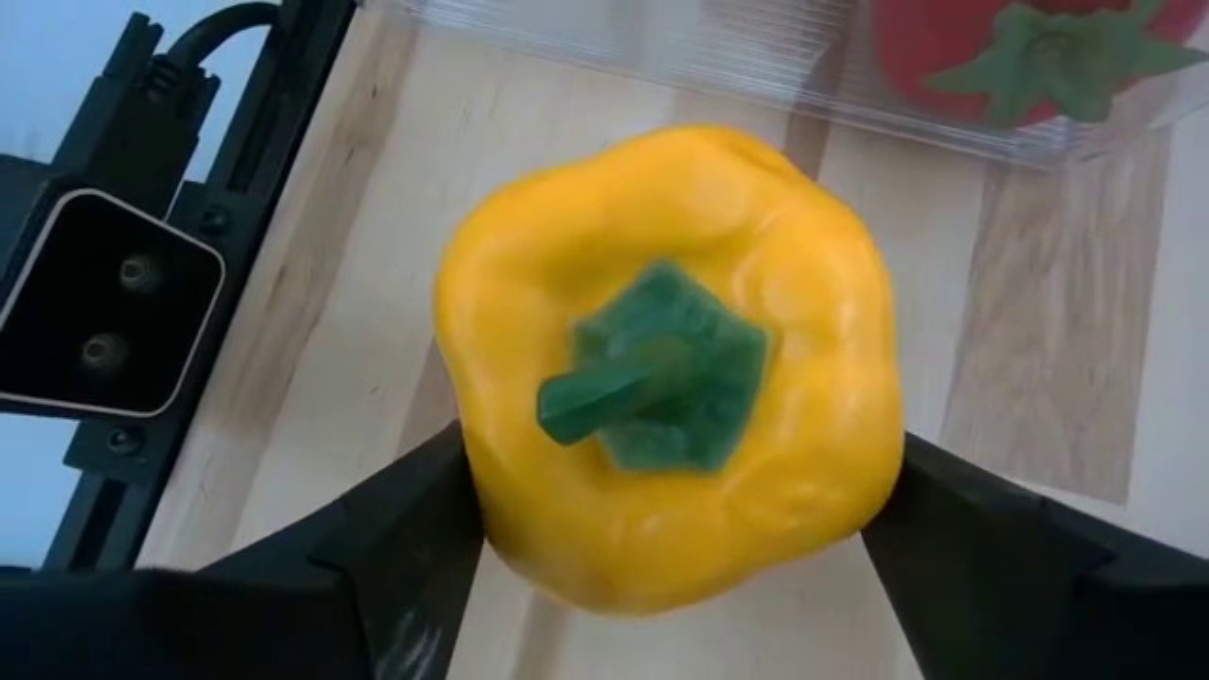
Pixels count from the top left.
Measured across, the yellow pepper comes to 6.0 cm.
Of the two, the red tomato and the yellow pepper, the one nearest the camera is the yellow pepper.
